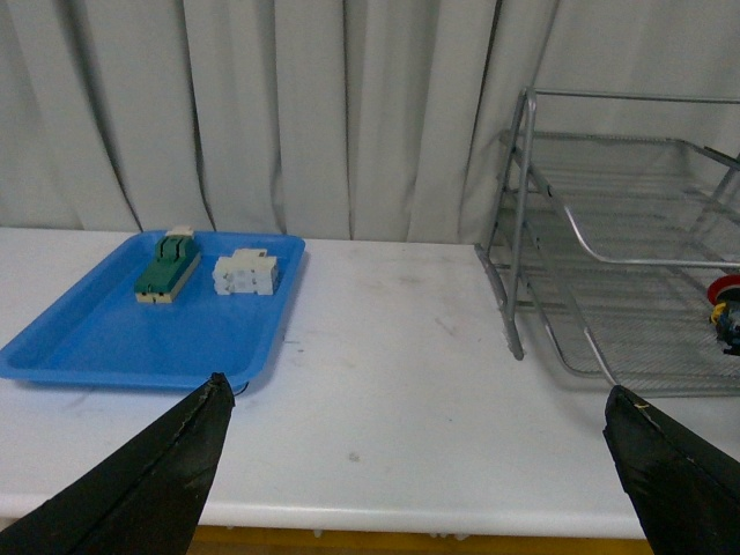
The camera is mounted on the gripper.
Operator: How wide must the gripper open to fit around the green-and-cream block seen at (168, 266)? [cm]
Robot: 5
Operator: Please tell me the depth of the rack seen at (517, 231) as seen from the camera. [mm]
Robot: 525
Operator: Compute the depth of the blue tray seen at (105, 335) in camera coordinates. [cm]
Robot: 53
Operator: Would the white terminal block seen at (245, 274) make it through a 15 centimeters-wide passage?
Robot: Yes.
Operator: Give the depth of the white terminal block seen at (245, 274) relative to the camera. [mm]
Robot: 595
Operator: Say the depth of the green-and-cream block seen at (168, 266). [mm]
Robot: 605
